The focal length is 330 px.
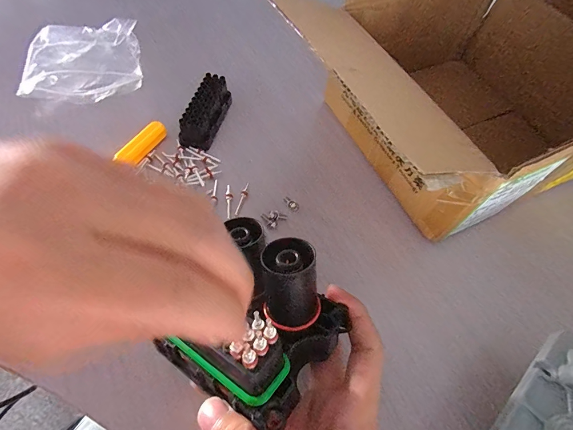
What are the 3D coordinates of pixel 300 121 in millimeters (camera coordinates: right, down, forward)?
(14, -92, 320)

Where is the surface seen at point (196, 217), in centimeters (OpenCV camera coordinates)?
(-2.9, 0.1, 10.5)

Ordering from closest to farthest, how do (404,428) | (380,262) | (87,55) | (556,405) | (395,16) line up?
(556,405) → (404,428) → (380,262) → (395,16) → (87,55)

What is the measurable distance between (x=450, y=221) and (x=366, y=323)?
0.102 m

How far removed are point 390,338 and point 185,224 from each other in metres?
0.178

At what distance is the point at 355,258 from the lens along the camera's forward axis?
0.253 m

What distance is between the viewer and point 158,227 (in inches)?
3.71

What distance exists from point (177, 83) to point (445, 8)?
0.895ft

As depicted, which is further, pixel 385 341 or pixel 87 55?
pixel 87 55

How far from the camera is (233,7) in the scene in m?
0.424

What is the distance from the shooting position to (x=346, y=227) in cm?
26.6

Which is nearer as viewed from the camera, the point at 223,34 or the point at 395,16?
the point at 395,16

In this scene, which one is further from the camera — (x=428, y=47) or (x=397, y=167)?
(x=428, y=47)

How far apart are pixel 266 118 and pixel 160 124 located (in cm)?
9.8

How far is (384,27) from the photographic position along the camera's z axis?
0.291 m

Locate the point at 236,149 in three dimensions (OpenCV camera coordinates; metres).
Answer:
(-0.046, -0.059, 0.296)

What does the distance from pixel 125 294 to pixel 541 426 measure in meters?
0.211

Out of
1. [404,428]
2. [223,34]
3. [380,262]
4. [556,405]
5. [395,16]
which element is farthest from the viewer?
[223,34]

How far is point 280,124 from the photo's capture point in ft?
1.039

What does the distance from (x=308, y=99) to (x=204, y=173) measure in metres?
0.137

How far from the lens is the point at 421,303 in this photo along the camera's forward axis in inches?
9.35

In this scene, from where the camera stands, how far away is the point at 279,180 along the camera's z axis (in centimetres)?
28.3

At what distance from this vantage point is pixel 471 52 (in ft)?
1.166
